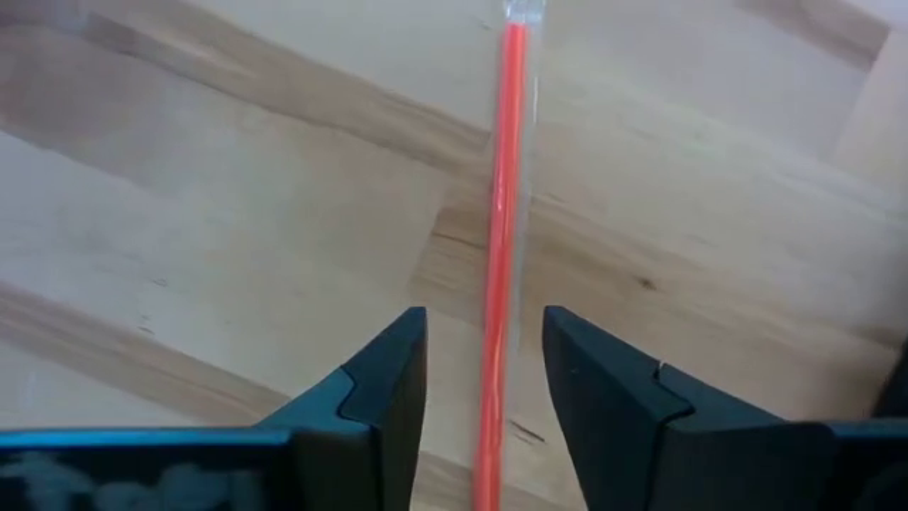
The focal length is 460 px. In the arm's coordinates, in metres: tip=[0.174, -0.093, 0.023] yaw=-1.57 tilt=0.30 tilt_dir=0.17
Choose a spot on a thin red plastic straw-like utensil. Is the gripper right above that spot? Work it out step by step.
Thin red plastic straw-like utensil: pixel (500, 213)
Where the gripper would land: (494, 306)
Gap right in the image ≈ 0.001 m
Gap up in the image ≈ 0.028 m
Image right, in the arm's axes = (cos(yaw), sin(yaw)) = (cos(-1.57), sin(-1.57)) = (0.001, -1.000)
Image up, in the arm's axes = (-sin(yaw), cos(yaw)) = (1.000, 0.001)
Move = gap right × image right + gap up × image up = 0.001 × (0.001, -1.000) + 0.028 × (1.000, 0.001) = (0.028, -0.001) m
New position = tip + move = (0.174, -0.093) + (0.028, -0.001) = (0.202, -0.094) m
Distance to move = √(0.028² + (-0.001)²) = 0.028 m
Lined up (within 0.02 m)? 0.028 ≥ 0.02, so no
